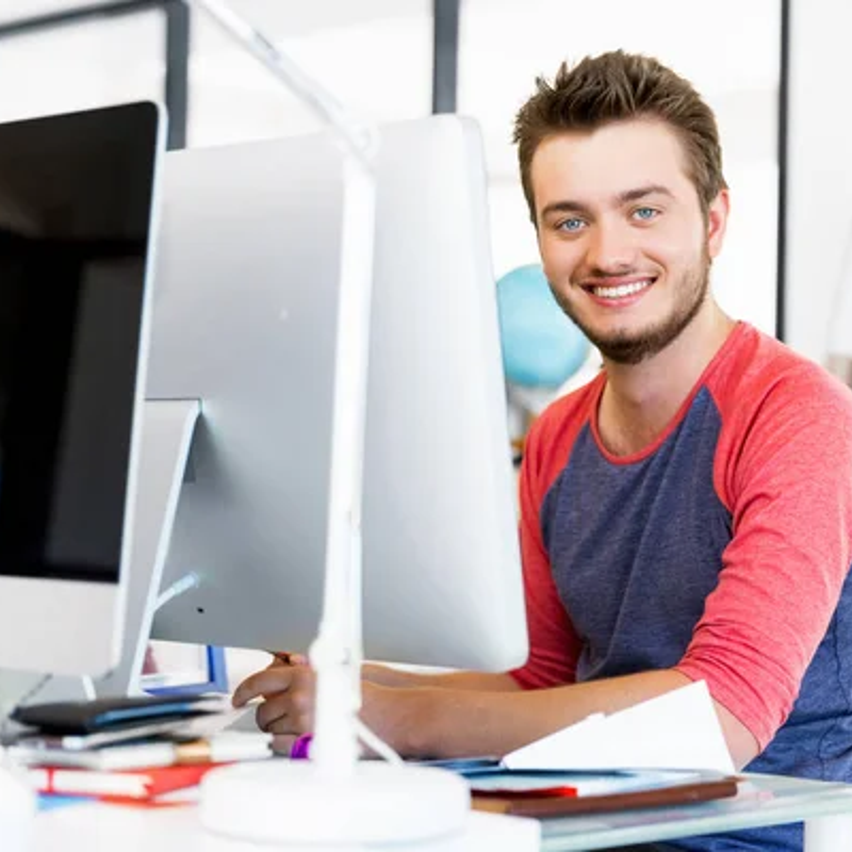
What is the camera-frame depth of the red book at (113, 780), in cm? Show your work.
Edges: (29, 773), (215, 767)
Real size parallel to the image plane: about 11.7 cm
Apparent size = sqrt((215 - 29)^2 + (773 - 767)^2) = 186 px
Focal length: about 1690 px
Depth = focal length * real size / apparent size = 1690 * 11.7 / 186 = 106.3 cm
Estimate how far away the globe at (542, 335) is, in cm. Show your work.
Edges: (535, 263), (535, 389)
Real size parallel to the image plane: about 31.3 cm
Apparent size = 389 - 263 = 126 px
Depth = focal length * real size / apparent size = 1690 * 31.3 / 126 = 419.8 cm
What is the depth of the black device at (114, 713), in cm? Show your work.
Edges: (9, 717), (218, 702)
Real size parallel to the image plane: about 14.1 cm
Apparent size = sqrt((218 - 9)^2 + (717 - 702)^2) = 210 px
Depth = focal length * real size / apparent size = 1690 * 14.1 / 210 = 113.5 cm
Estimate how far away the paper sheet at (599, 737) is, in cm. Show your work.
Edges: (500, 761), (734, 764)
Real size parallel to the image plane: about 17.3 cm
Apparent size = sqrt((734 - 500)^2 + (764 - 761)^2) = 234 px
Depth = focal length * real size / apparent size = 1690 * 17.3 / 234 = 124.9 cm
